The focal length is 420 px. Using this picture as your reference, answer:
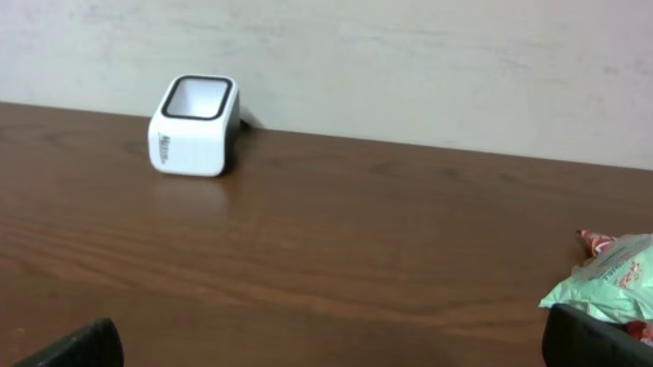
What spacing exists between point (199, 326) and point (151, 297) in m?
0.051

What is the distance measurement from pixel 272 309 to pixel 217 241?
0.100 metres

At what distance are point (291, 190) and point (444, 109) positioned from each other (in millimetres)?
245

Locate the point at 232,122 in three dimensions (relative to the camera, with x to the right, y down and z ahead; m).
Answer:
(-0.115, -0.074, 0.511)

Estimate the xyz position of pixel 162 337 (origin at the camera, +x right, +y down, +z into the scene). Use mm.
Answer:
(-116, 109, 290)

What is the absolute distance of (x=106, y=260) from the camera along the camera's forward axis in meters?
0.356

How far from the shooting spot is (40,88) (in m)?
0.643

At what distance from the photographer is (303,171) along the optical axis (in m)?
0.516

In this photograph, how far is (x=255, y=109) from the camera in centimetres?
60.8

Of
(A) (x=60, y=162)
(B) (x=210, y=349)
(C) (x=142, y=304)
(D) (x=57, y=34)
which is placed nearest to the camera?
(B) (x=210, y=349)

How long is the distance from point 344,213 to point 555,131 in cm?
32.8

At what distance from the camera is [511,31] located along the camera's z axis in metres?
0.515

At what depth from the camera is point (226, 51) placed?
1.887 ft

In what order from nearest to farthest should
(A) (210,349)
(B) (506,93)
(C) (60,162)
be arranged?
(A) (210,349), (C) (60,162), (B) (506,93)

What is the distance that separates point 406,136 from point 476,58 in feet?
0.438

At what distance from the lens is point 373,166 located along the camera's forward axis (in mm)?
537

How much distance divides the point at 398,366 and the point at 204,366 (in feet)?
0.427

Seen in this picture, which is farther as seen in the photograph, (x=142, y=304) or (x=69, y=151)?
(x=69, y=151)

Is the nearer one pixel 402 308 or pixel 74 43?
pixel 402 308

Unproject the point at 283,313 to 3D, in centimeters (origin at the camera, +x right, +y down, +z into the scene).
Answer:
(-3.3, 9.9, 31.7)

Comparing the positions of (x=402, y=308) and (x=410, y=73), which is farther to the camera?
(x=410, y=73)

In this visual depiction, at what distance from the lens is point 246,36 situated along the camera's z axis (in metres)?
0.562

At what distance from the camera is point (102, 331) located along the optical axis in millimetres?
86
